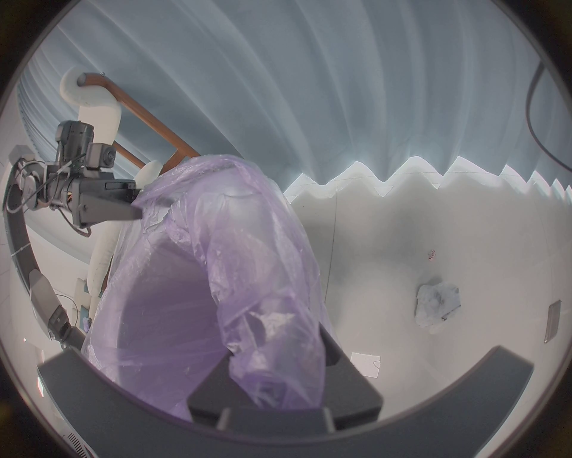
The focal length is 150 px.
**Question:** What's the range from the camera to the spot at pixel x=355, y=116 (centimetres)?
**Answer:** 33.0 cm

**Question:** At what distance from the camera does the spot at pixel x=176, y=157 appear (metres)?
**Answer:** 0.353 m

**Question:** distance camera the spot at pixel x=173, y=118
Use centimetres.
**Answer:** 36.9 cm

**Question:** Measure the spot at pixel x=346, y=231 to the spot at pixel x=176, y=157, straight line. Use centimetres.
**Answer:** 54.1 cm

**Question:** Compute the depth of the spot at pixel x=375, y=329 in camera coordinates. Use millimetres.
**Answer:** 297 mm

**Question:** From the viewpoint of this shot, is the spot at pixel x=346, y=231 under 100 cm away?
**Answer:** yes

